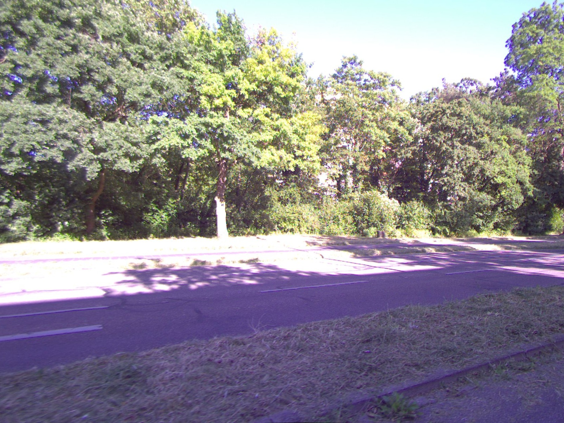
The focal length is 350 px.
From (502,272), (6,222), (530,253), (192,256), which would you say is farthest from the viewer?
(6,222)

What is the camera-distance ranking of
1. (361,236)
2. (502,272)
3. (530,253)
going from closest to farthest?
(502,272)
(530,253)
(361,236)

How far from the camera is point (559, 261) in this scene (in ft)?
39.8

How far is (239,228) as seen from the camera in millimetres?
26589

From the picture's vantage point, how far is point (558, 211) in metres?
41.4

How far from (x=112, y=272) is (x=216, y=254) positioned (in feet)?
14.2

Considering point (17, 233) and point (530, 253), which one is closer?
point (530, 253)

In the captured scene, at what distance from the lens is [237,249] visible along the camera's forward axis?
15.9m

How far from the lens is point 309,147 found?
61.8ft

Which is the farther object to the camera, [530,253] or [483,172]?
[483,172]

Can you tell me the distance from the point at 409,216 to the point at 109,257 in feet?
76.0

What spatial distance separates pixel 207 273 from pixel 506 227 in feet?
107

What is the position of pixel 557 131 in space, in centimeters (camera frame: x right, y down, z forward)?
(2791, -782, 3330)

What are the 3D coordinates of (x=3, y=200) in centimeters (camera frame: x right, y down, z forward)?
(-1454, -54, 1933)

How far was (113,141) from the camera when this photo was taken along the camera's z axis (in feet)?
48.3

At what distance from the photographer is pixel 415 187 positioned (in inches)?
1670

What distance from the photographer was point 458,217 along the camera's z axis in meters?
28.2

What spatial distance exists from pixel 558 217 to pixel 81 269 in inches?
2006

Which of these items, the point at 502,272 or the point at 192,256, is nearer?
the point at 502,272

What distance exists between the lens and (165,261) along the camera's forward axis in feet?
41.7

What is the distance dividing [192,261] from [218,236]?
23.6ft

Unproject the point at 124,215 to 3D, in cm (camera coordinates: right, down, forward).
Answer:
(-1023, 26, 2357)

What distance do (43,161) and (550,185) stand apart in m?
42.7
